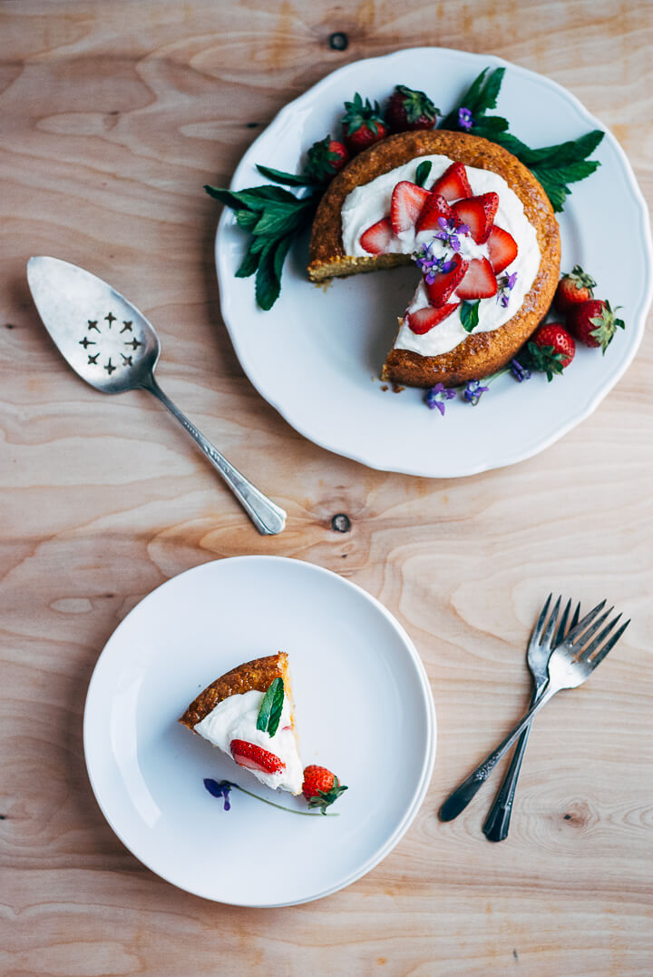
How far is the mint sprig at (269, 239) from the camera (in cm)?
105.6
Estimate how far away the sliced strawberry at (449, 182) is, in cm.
100.6
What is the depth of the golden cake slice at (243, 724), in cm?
101.9
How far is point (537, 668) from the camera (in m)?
1.056
